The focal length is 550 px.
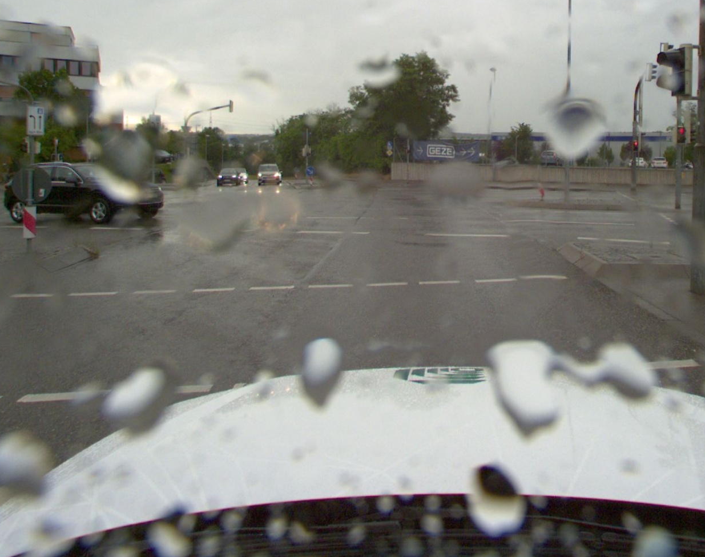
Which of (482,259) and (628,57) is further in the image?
(482,259)

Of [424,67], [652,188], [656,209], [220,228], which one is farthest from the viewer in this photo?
[424,67]

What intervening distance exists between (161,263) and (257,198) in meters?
17.0

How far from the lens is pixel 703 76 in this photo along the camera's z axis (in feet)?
18.0

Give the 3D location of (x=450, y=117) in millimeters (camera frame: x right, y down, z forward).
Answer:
(8617, -13785, 46400)

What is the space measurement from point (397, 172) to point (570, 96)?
2822 cm

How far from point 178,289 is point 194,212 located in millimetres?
12272

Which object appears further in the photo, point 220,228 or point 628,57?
point 220,228

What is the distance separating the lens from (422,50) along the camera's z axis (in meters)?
46.2

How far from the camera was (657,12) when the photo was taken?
5541 mm

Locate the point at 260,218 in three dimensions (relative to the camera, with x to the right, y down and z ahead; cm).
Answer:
(-262, -178, 1672)

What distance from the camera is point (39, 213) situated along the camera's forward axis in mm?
9728

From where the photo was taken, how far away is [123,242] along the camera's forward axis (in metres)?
12.2

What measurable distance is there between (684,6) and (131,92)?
1532 inches

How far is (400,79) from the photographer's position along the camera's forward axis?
44.2 m

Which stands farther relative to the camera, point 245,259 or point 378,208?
point 378,208

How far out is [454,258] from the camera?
8.59 metres

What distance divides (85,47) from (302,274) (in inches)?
2632

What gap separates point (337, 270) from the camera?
26.6 feet

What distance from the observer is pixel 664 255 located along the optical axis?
7.54 m

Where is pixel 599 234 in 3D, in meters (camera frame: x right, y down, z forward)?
(5.14, -0.84, 11.02)

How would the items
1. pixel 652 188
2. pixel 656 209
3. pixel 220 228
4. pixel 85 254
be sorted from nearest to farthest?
pixel 85 254 < pixel 220 228 < pixel 656 209 < pixel 652 188

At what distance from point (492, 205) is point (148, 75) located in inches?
1150
